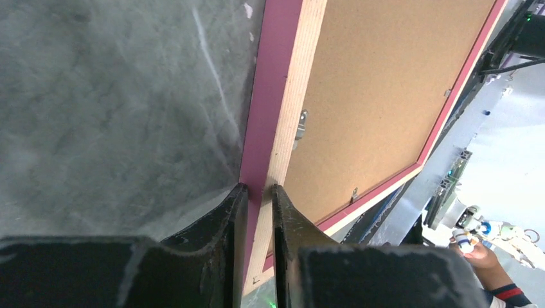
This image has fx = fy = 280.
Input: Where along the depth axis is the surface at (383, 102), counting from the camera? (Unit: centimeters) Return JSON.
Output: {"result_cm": 22.2}
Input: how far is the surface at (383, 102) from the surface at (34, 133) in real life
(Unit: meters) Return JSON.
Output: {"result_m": 0.216}
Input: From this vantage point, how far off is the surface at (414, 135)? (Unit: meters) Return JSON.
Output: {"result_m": 0.330}
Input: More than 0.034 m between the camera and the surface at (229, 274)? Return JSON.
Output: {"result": true}
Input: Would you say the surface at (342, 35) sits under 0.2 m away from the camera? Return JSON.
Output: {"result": true}
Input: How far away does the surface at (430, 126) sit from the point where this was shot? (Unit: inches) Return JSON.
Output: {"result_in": 14.6}
